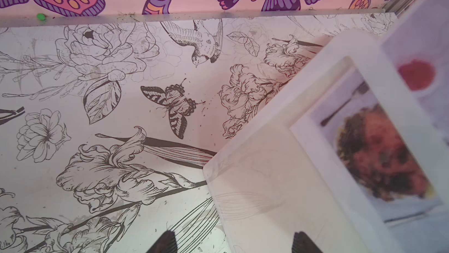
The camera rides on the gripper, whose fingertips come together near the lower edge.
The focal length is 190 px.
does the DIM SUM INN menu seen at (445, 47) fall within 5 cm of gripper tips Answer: no
